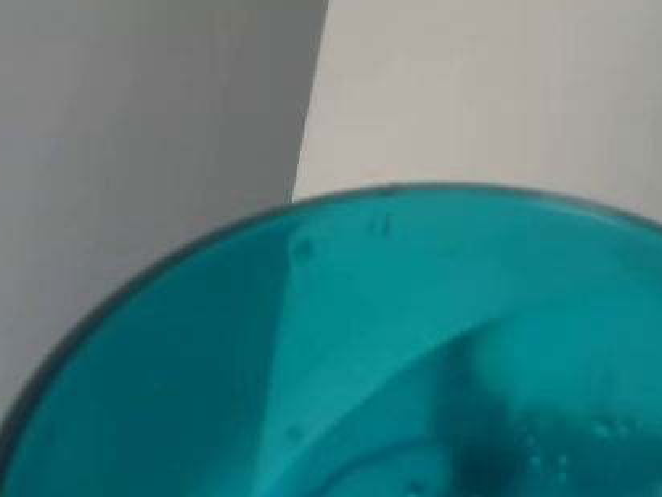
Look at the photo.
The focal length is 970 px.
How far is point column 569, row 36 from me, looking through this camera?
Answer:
The camera is 0.32 metres from point column 569, row 36.
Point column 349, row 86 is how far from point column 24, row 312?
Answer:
~0.18 metres
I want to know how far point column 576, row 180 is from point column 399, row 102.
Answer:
Just about 0.09 metres.
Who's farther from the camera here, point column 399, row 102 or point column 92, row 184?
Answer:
Point column 92, row 184 is deeper.
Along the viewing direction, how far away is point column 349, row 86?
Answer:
Estimated at 0.39 metres.
